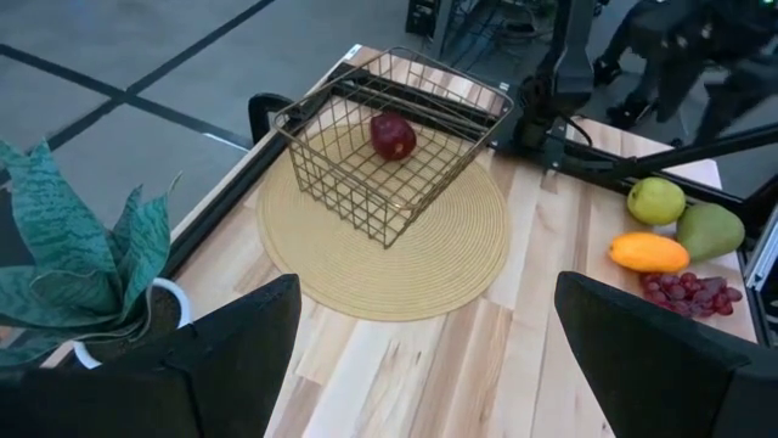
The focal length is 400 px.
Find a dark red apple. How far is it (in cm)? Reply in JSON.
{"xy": [393, 135], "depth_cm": 60.6}
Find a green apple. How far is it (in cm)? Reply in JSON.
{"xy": [654, 200], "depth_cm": 58.9}
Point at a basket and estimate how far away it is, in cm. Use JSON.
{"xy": [460, 116], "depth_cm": 72.9}
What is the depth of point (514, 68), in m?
2.559
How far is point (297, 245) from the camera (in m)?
0.526
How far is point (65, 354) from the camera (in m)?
0.386
